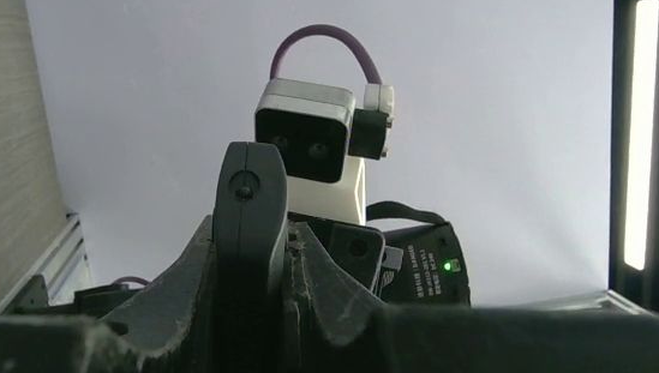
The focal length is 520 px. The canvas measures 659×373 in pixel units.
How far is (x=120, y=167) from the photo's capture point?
30.75 inches

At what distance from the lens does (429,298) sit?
310 mm

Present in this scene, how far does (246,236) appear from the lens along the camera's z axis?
0.314ft

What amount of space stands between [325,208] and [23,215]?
1.576 feet

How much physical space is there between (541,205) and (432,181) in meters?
0.214

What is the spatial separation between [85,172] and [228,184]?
75.9cm

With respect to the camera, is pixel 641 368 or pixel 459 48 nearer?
pixel 641 368

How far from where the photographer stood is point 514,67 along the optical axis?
89.2 cm

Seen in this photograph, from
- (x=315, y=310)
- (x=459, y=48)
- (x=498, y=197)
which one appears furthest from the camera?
(x=498, y=197)

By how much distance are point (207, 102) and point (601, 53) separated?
2.197 feet

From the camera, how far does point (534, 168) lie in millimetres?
950

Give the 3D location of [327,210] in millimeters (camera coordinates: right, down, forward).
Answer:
(-2, 12, 272)

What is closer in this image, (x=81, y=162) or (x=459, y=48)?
(x=81, y=162)

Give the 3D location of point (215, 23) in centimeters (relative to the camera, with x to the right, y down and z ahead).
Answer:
(-17.3, -24.7, 75.9)

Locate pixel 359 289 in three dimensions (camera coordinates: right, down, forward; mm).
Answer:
(5, 18, 93)

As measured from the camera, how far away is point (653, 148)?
2.373 m

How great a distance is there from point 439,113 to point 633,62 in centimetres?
194.1

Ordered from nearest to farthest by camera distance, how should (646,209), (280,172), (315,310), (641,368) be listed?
(641,368)
(315,310)
(280,172)
(646,209)

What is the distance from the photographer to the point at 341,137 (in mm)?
235

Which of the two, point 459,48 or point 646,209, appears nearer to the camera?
point 459,48

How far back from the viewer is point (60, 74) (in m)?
0.721

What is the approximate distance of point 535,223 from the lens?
3.218ft

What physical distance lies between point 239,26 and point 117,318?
750mm
